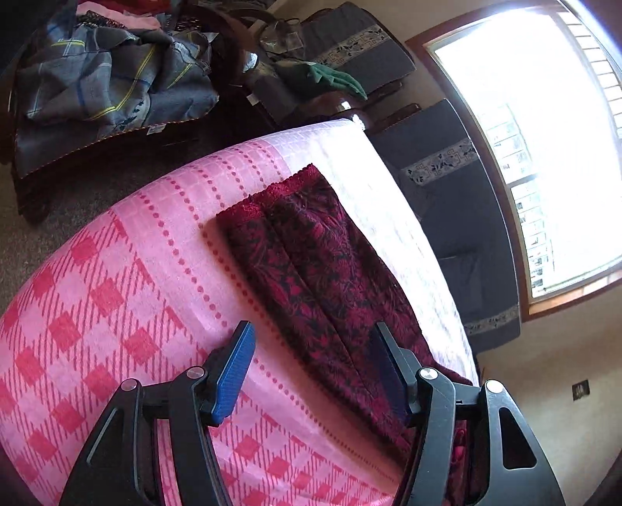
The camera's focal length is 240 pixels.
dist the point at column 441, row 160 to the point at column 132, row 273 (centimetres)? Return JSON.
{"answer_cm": 124.4}
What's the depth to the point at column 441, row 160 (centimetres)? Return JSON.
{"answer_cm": 97.1}
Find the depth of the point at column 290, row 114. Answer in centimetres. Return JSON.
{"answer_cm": 68.6}
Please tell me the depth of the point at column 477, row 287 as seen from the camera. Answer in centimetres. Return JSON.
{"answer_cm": 106.8}
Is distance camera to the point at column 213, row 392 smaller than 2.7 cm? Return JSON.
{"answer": false}
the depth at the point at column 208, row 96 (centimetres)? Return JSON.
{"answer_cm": 48.8}
